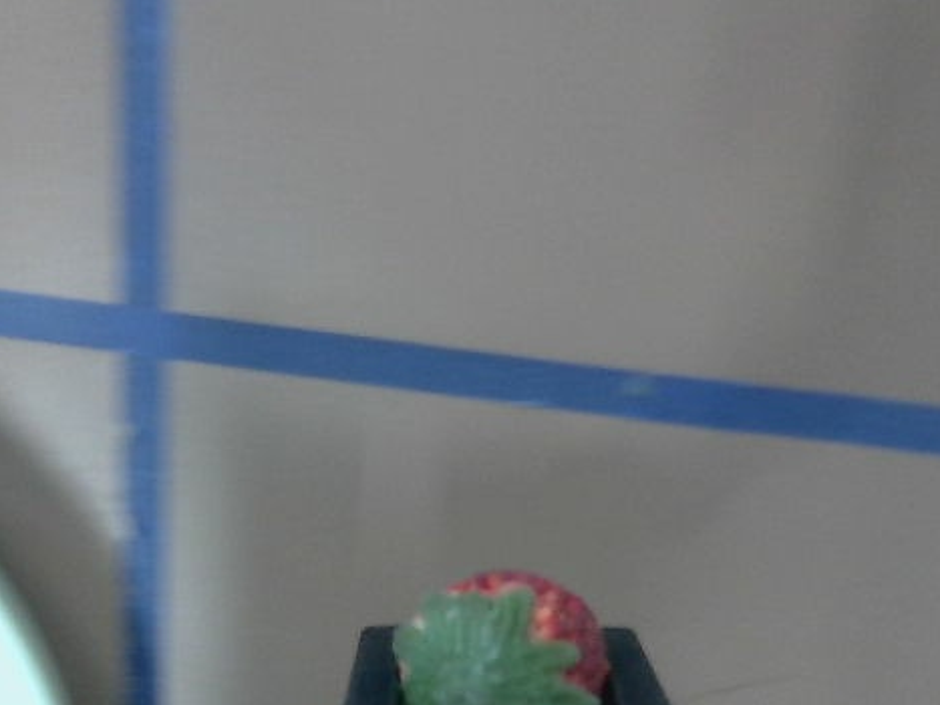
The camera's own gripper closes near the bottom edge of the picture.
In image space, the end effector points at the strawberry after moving up.
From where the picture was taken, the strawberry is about 13.5cm away.
